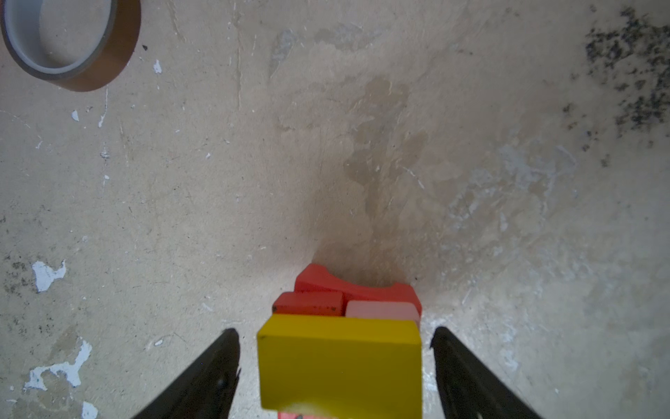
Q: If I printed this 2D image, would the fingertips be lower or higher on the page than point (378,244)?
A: lower
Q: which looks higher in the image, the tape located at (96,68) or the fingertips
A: the tape located at (96,68)
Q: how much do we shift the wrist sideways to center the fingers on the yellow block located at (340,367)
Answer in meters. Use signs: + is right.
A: +0.003
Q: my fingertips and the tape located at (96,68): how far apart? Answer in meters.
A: 0.211
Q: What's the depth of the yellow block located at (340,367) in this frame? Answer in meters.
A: 0.083
